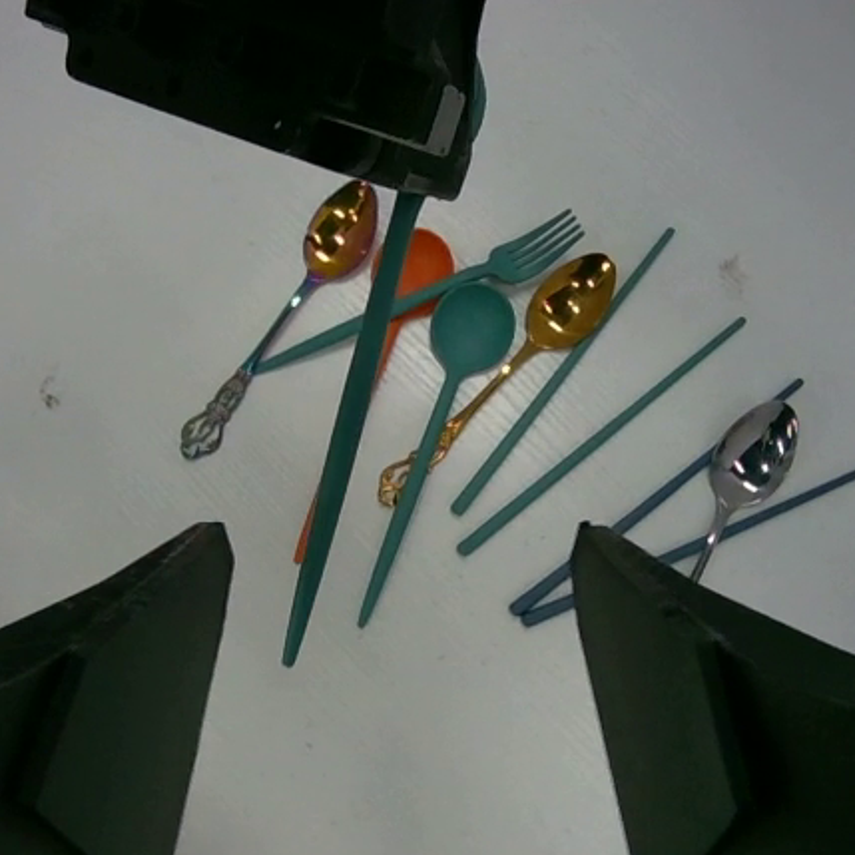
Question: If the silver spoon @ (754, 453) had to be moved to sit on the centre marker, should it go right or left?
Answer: Left

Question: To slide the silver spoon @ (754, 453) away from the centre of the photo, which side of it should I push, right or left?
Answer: Left

